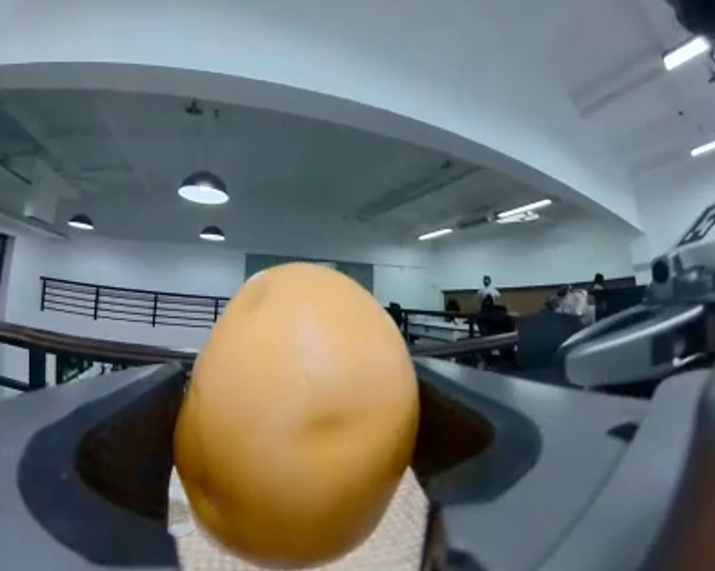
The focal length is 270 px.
Input: which is nearer, point (510, 291) or point (53, 150)
A. point (53, 150)
B. point (510, 291)
Output: A
Input: How far is point (190, 120) from me, looking through this camera?
A. 1.55 m
B. 2.87 m
C. 0.84 m
D. 0.46 m
Output: B
Input: Please report the distance between the lens and point (399, 315).
A. 3.07 m
B. 5.69 m
Output: B
Input: Tell me the distance from the viewpoint to point (473, 71).
A. 1.75 m
B. 0.77 m
C. 2.63 m
D. 1.16 m
Output: A
Input: From this vantage point, how far off is point (399, 130)?
A. 2.32 m
B. 1.48 m
Output: B
Input: what is distance of point (88, 200) to the camera
A. 24.19 m
B. 13.87 m
C. 4.56 m
D. 7.95 m
Output: C
Input: From point (53, 150), how far is point (473, 71)?
A. 1.02 m
B. 6.29 m
C. 1.87 m
D. 3.43 m
Output: B
